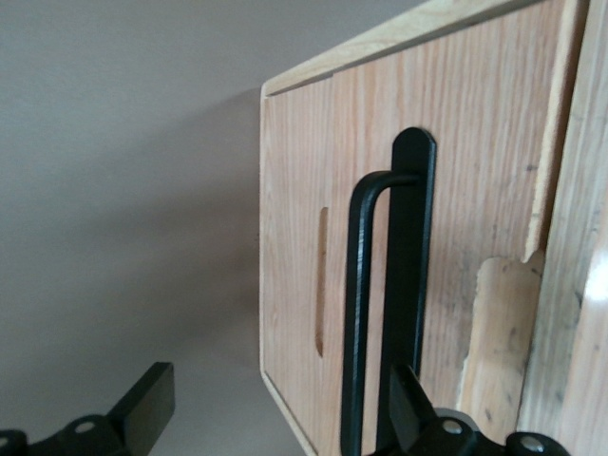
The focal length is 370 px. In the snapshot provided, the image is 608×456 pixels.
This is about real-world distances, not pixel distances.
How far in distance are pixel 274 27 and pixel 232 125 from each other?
11.7cm

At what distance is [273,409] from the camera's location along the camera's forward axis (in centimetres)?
49.3

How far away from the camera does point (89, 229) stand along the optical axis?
0.356 m

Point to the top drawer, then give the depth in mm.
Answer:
[465,189], 161 mm

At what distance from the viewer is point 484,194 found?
0.154m

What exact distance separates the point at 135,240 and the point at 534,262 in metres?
0.354

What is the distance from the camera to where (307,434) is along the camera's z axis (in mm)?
342

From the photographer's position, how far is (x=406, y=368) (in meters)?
0.139

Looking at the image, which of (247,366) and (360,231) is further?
(247,366)

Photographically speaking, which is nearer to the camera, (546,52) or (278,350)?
(546,52)

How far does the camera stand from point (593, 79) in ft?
0.390

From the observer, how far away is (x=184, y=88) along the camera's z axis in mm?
371

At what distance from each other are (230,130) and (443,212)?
0.944ft

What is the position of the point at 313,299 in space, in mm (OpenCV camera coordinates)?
(5, 57, 317)

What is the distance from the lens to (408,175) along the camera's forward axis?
0.180 m

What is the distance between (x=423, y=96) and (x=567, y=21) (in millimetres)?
66

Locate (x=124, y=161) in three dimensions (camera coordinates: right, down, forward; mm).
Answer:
(-178, -71, 359)

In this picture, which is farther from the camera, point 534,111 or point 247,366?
point 247,366
